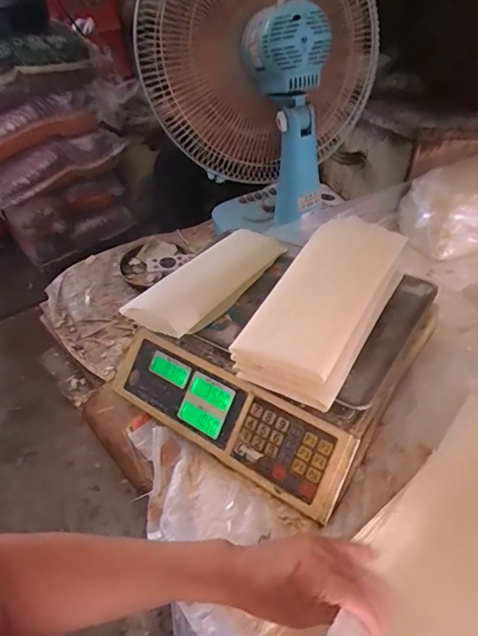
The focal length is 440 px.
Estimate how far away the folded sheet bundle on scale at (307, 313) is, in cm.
49.7
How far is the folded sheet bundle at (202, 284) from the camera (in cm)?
59.7
